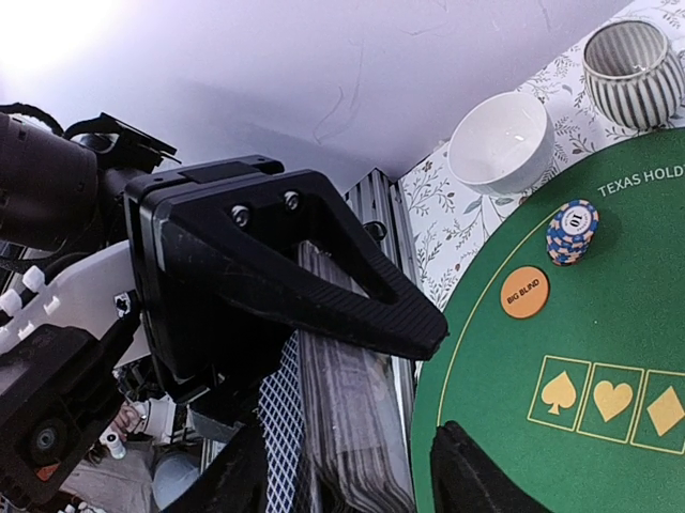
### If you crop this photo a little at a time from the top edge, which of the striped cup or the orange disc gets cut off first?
the striped cup

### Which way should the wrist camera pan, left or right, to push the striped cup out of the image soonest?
left

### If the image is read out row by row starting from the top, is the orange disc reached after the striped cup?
yes

